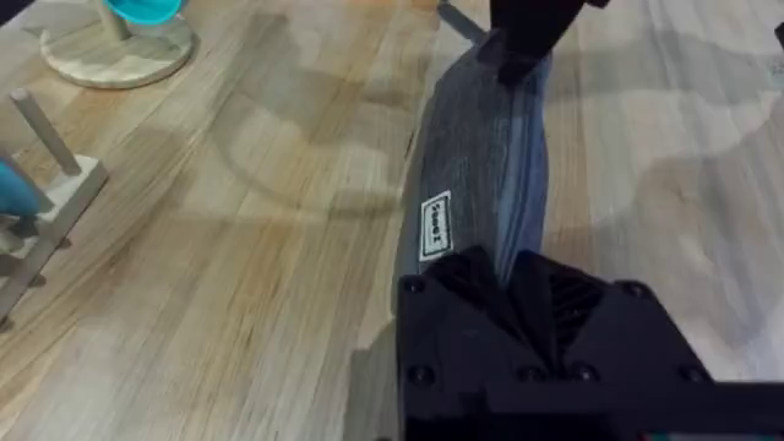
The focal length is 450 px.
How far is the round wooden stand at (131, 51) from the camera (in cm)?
31.8
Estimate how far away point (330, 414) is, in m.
0.22
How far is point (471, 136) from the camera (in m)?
0.23
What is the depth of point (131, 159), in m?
0.28
